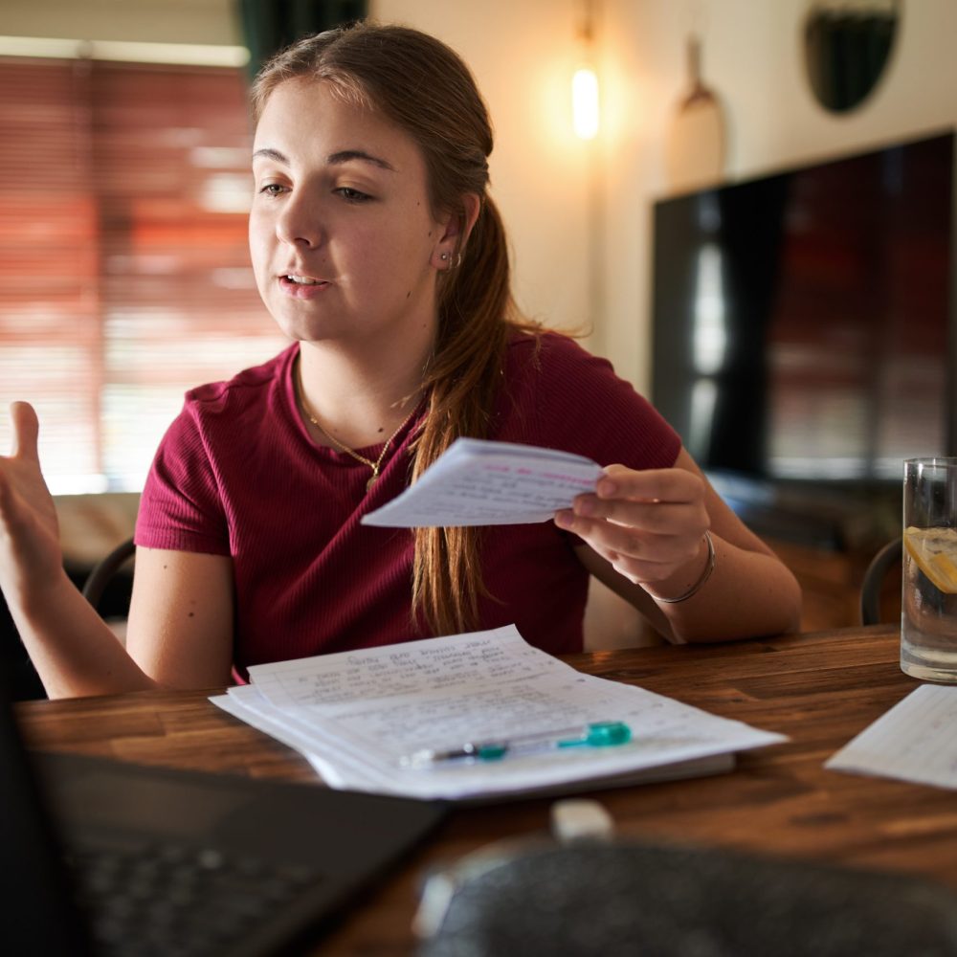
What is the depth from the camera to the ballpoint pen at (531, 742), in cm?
70.8
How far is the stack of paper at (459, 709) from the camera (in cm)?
77.3
